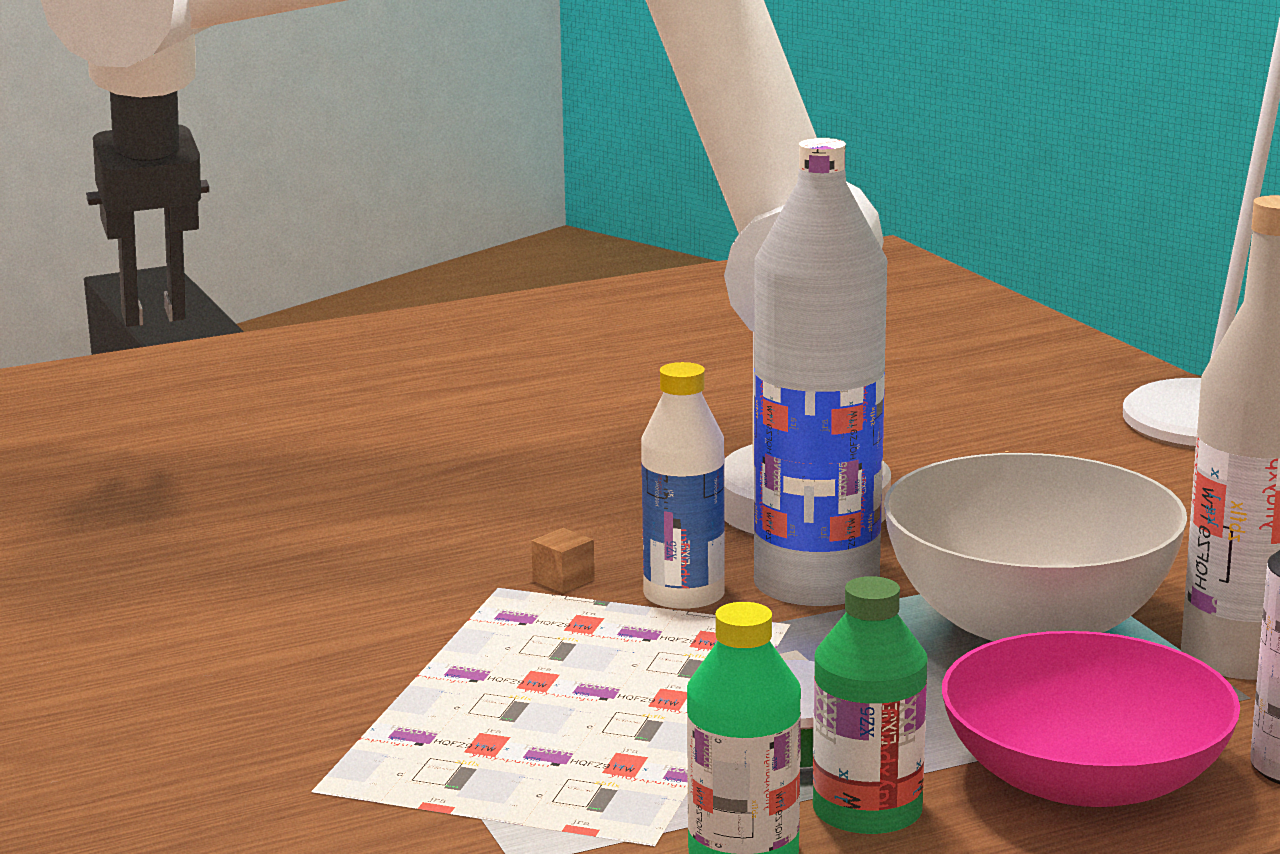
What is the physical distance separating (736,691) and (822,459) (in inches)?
13.64

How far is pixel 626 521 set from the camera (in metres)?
1.715

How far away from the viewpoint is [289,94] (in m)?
4.911

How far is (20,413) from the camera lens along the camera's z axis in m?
1.954

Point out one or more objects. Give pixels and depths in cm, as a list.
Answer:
- bowl (1089, 715): 139.5 cm

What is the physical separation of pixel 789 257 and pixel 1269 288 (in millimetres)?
303

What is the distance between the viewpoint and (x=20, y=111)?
4430 millimetres

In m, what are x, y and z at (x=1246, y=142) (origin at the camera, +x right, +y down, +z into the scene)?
(1.141, -0.535, 4.336)

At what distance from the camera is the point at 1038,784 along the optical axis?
4.190 ft

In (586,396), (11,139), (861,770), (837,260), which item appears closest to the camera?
(861,770)

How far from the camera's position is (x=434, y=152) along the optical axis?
17.269 ft

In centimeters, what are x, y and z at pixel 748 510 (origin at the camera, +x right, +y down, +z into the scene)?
(7.9, 6.1, 167.6)

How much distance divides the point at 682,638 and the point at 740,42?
41.0 cm

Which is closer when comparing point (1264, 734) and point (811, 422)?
point (1264, 734)

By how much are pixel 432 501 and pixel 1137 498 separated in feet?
1.744

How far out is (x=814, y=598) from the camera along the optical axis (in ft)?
5.149

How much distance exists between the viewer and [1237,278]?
181.9cm

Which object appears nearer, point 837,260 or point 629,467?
point 837,260
